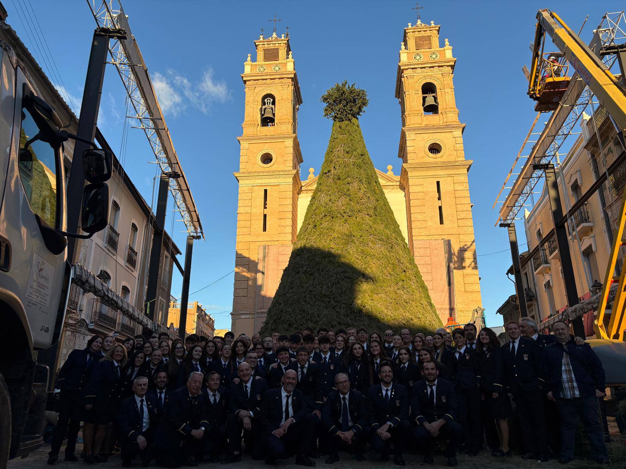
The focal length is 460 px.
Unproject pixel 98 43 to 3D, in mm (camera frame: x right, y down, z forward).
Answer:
(-4349, -3866, 9398)

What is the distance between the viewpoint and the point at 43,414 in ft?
12.3

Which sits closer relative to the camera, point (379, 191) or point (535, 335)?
point (535, 335)

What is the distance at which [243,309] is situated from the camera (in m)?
26.8

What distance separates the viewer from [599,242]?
1955 cm

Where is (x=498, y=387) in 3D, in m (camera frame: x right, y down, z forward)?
(2.50, 2.07, 6.26)

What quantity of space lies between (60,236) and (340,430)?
4.14 m

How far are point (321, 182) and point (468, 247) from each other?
1592cm

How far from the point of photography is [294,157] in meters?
30.6

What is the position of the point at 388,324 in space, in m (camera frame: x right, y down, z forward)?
(1.72, 2.06, 10.55)

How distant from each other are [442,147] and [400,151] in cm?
377

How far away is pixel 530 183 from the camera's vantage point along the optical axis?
20266 millimetres

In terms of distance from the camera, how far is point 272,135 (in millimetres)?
30375

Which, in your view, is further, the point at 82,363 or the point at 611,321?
the point at 611,321

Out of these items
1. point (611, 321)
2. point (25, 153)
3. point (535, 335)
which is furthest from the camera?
point (611, 321)

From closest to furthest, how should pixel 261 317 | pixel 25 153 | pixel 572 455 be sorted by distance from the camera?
1. pixel 25 153
2. pixel 572 455
3. pixel 261 317

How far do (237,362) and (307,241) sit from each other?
5290 millimetres

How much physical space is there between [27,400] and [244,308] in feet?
77.3

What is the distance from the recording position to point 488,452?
6.52 m

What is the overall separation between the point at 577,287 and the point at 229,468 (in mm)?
22310

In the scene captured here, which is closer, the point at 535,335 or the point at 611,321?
the point at 535,335

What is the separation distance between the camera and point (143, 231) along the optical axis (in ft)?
78.1

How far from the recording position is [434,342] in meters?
7.98
